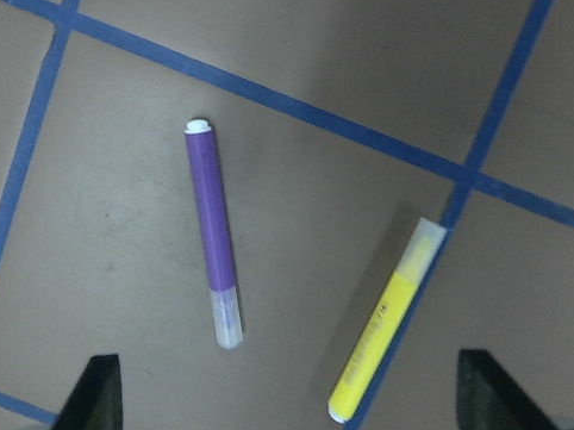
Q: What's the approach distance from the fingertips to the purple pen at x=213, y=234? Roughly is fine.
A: About 154 mm.
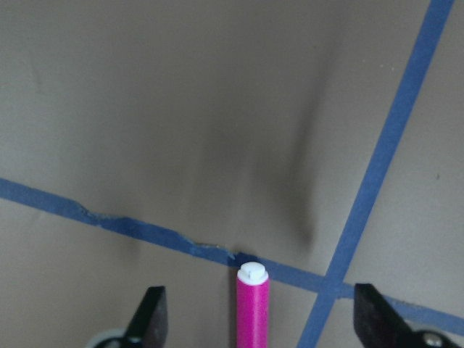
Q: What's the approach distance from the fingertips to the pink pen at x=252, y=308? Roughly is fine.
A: About 5 mm.
